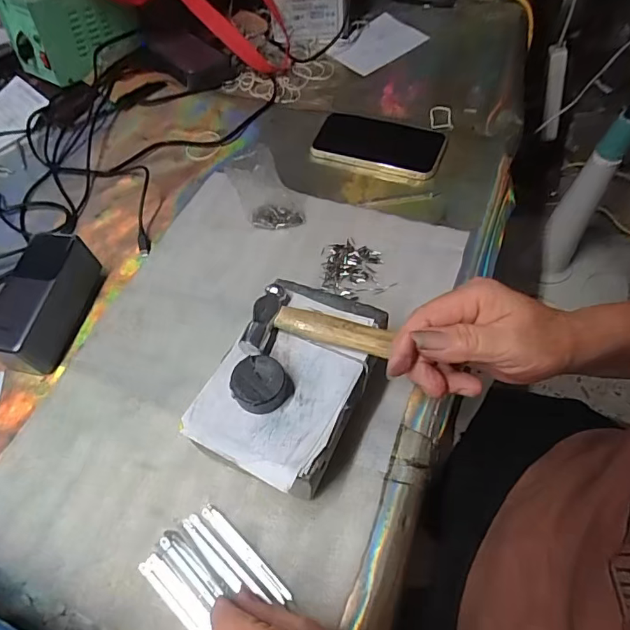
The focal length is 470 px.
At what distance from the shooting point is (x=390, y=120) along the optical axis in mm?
592

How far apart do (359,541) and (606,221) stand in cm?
111.3

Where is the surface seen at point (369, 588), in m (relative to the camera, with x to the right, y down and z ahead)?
(0.038, 0.193, 0.322)

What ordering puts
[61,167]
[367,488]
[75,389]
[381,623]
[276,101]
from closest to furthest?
[381,623]
[367,488]
[75,389]
[61,167]
[276,101]

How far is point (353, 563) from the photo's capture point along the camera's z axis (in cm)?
33.0

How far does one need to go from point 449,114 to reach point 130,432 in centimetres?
52.1

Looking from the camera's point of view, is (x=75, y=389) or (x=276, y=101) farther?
(x=276, y=101)

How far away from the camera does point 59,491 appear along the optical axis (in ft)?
1.20

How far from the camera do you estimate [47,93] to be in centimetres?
64.1

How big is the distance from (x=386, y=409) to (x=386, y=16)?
61.8 cm

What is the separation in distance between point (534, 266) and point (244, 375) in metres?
1.01

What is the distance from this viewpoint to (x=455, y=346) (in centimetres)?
26.8

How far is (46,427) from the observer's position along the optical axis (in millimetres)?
393

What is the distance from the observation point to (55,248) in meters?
0.45

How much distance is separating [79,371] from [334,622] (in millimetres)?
302

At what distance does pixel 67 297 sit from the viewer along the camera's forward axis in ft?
1.45

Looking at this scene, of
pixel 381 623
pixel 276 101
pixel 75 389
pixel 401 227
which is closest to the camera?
pixel 381 623

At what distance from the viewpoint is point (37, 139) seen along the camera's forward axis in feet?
2.01

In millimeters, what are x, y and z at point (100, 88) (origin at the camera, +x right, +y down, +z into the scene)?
(-280, -294, 621)

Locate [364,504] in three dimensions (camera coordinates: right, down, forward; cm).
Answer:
(3.7, 14.4, 35.0)

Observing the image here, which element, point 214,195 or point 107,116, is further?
point 107,116

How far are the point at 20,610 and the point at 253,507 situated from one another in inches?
7.12
